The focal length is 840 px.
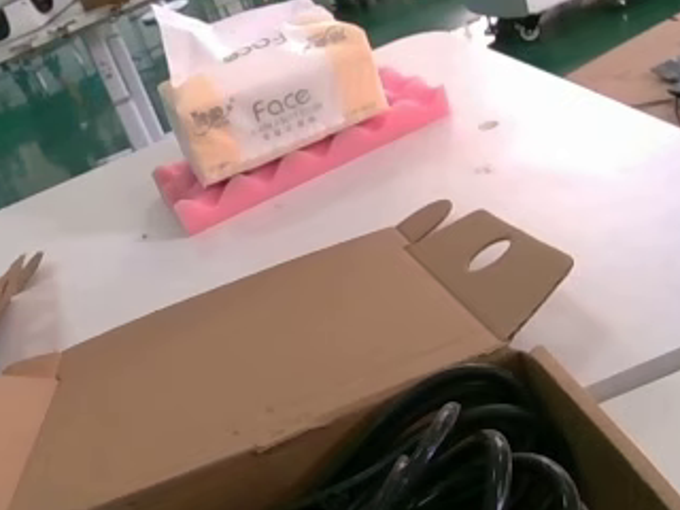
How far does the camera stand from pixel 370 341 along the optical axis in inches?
15.46

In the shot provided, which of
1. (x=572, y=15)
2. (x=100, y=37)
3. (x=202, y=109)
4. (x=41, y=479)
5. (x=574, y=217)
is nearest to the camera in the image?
(x=41, y=479)

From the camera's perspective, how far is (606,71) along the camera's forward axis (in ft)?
5.159

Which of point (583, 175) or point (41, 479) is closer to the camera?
point (41, 479)

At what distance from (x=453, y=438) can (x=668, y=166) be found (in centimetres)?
27.2

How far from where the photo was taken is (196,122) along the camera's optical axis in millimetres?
600

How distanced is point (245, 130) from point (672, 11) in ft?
6.355

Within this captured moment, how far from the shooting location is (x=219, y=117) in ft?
1.983

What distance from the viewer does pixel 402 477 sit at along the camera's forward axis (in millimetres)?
292

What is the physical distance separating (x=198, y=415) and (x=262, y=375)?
3.7cm

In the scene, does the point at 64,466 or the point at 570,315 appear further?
the point at 570,315

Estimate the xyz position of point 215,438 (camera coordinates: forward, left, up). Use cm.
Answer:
(35.5, 5.4, -8.0)

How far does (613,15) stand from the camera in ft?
7.731

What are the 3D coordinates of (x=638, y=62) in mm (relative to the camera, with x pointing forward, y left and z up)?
(1554, -519, 338)

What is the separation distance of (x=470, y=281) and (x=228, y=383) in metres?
0.126

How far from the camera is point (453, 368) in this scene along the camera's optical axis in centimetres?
33.7

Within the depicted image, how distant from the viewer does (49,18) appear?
184.6 cm

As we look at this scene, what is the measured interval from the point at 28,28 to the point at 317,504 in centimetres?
178.5

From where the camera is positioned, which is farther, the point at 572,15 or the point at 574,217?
the point at 572,15

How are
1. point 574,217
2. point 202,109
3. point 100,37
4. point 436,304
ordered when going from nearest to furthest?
point 436,304, point 574,217, point 202,109, point 100,37

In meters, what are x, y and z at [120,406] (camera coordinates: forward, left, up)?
(0.417, 0.113, -0.078)

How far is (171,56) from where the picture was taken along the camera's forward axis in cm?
63.8

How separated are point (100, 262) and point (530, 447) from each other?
1.380 feet
